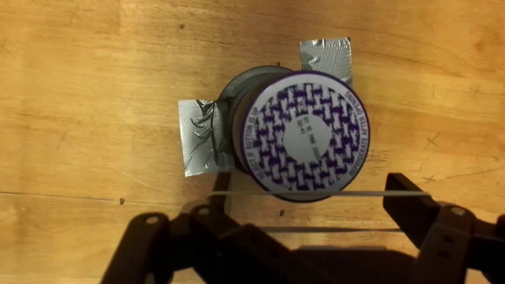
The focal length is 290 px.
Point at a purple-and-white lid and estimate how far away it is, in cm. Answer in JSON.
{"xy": [305, 128], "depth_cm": 13.9}
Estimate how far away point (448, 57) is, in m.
0.283
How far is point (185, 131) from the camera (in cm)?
27.2
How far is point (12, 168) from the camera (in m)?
0.267
